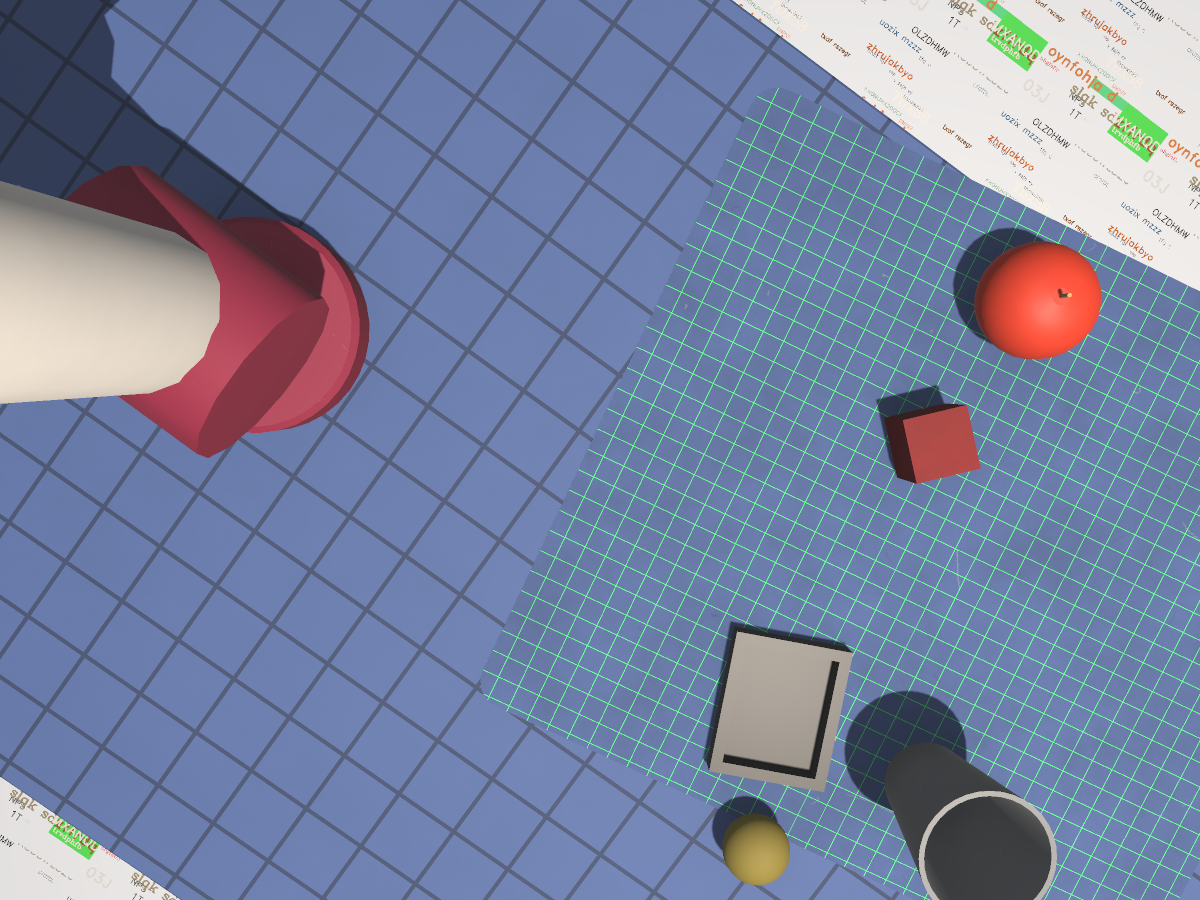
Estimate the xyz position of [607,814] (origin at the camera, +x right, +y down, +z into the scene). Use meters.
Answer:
(0.005, 0.240, 0.668)

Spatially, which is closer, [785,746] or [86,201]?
[86,201]

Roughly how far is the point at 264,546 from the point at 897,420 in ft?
1.339

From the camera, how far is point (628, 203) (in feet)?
2.105

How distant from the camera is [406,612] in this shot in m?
0.659

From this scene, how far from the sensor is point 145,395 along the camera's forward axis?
47.0 cm

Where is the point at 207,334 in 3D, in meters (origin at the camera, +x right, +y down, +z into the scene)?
(-0.175, -0.052, 0.453)

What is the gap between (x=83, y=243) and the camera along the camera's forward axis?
35.0 cm

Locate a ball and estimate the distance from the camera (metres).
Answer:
[756, 849], 0.628 metres

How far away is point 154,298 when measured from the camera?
39.6cm

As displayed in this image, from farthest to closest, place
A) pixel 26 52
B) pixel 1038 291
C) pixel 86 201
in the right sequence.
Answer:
pixel 26 52
pixel 1038 291
pixel 86 201

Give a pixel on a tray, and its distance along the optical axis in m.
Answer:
[779, 709], 0.661 m

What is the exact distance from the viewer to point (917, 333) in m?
0.648

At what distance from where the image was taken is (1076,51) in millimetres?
1459

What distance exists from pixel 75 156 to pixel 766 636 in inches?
20.90

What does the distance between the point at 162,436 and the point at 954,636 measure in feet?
1.730

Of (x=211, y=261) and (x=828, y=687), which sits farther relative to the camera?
(x=828, y=687)

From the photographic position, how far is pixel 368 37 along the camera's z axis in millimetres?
634

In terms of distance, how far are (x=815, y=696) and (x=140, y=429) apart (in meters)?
0.468
